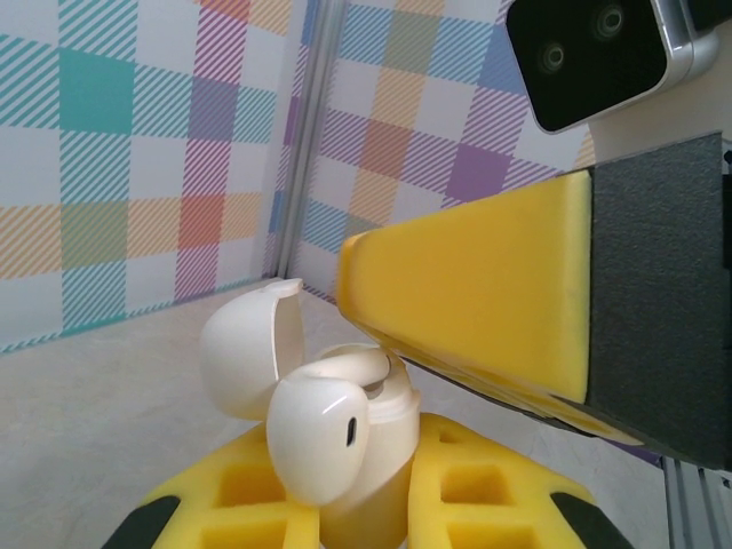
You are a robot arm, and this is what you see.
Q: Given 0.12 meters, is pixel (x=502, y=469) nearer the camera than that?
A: Yes
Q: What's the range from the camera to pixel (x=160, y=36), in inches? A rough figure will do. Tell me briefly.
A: From where the picture was taken, pixel (x=160, y=36) is about 22 inches away.
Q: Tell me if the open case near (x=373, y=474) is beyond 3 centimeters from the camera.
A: Yes
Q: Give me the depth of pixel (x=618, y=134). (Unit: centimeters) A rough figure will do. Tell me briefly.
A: The distance between the lens and pixel (x=618, y=134) is 13 centimeters.
